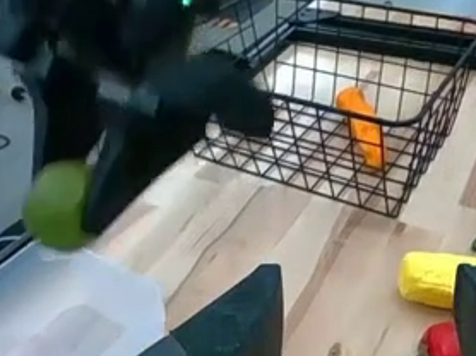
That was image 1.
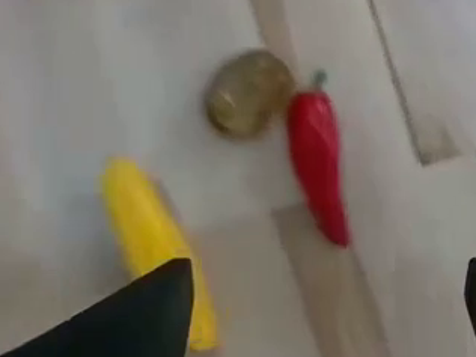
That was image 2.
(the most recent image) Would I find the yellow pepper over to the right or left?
left
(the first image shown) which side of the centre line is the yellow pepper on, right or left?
right
